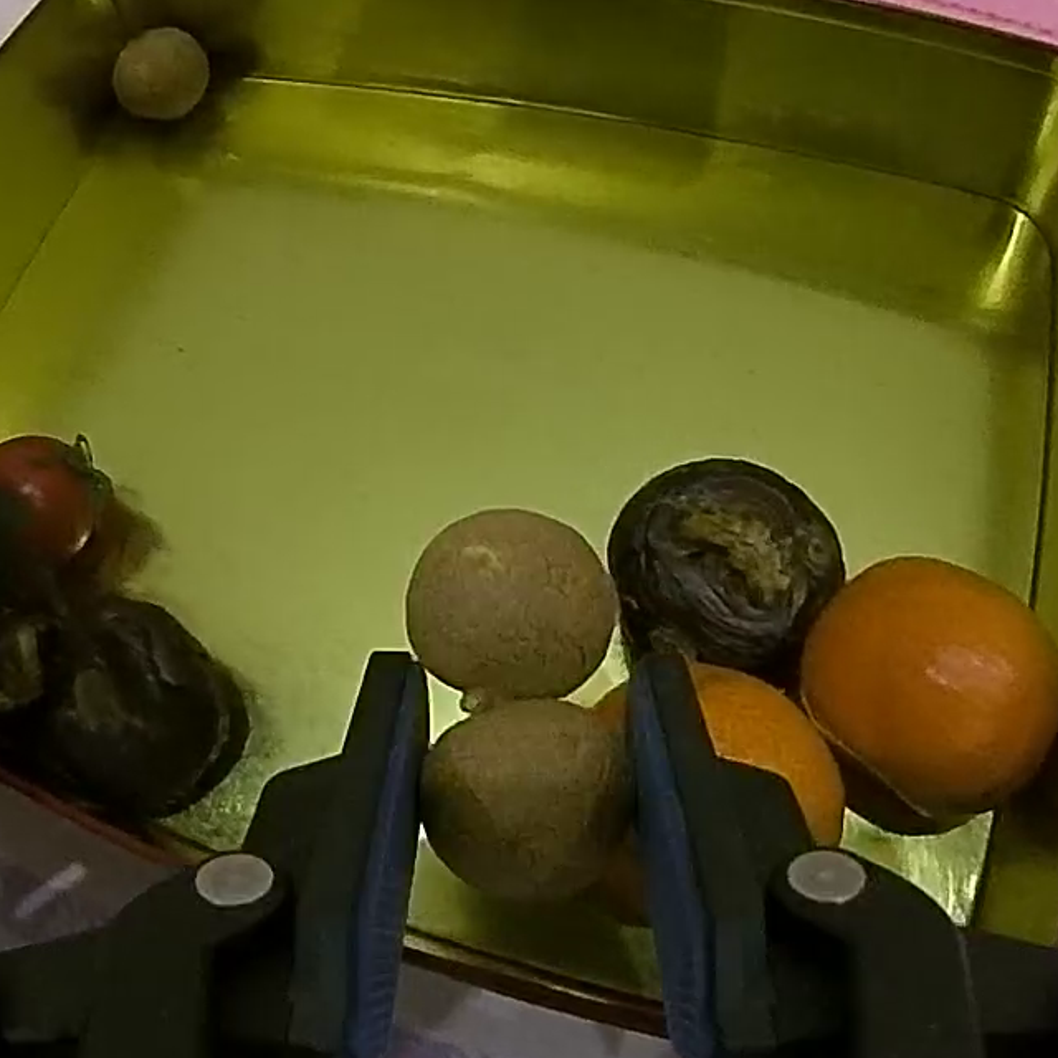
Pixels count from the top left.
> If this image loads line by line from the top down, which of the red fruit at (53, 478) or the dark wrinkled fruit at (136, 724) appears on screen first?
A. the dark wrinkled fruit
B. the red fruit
B
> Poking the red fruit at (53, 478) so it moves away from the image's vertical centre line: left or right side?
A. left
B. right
B
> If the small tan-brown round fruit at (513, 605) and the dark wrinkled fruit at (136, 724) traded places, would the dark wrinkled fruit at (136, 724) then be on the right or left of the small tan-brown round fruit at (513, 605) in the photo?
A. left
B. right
B
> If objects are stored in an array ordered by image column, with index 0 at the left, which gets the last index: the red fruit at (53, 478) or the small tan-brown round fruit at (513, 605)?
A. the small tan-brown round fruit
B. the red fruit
A
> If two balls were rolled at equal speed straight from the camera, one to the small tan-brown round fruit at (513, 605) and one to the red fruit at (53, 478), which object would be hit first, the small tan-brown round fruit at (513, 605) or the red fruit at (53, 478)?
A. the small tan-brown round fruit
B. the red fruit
A
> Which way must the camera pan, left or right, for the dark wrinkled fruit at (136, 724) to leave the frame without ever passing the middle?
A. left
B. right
B
